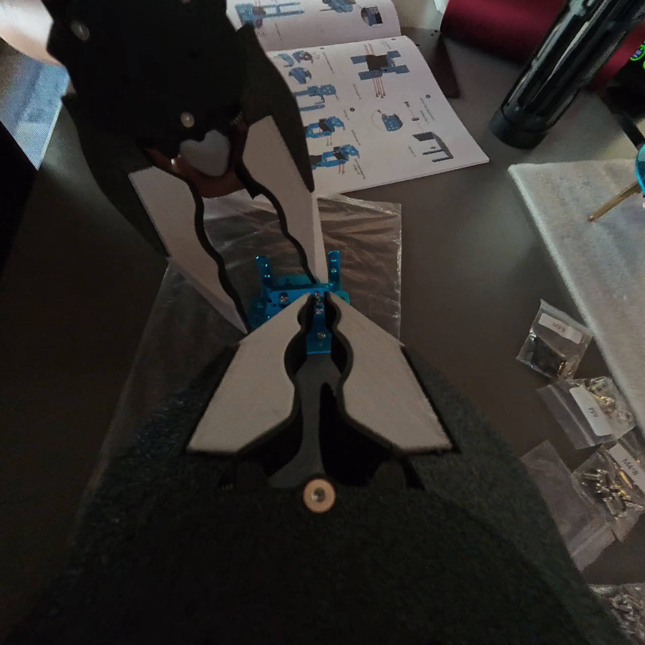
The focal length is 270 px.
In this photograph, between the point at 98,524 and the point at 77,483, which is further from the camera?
the point at 77,483

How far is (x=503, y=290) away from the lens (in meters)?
0.216

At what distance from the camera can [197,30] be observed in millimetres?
114

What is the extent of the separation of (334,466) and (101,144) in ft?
0.662

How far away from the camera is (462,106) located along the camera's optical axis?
11.62 inches

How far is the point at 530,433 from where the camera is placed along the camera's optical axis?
17.7 cm

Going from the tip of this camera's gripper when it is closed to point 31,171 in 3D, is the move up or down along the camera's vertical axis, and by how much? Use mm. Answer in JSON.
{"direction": "up", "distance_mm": 112}

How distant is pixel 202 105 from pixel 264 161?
1.34 inches

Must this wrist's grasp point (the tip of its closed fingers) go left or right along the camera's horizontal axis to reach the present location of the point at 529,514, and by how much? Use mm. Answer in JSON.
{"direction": "right", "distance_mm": 41}

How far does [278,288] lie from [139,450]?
0.405 feet

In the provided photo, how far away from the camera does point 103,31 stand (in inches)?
4.25

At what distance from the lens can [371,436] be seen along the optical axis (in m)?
0.066

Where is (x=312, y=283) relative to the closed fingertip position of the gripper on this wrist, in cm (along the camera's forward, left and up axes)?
(2.3, 0.6, 1.0)

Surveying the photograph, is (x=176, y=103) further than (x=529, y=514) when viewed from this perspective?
Yes

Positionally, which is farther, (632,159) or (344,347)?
(632,159)

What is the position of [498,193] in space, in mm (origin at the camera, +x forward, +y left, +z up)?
(254, -164, 121)

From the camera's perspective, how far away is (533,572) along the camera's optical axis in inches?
1.67

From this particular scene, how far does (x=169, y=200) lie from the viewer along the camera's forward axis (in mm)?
136

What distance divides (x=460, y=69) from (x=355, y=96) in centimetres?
14.4

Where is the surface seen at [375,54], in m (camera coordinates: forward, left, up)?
(0.305, -0.060, 0.301)

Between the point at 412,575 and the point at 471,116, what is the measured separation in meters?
0.389

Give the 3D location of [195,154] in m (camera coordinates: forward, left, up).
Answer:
(0.155, 0.073, 0.096)

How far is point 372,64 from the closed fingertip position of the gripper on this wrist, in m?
0.314

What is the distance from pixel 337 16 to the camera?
1.039ft

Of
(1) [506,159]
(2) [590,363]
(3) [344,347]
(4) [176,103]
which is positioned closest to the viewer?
(3) [344,347]

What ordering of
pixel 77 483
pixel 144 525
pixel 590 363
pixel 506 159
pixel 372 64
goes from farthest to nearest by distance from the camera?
pixel 372 64 → pixel 506 159 → pixel 590 363 → pixel 77 483 → pixel 144 525

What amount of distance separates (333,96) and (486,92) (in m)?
0.177
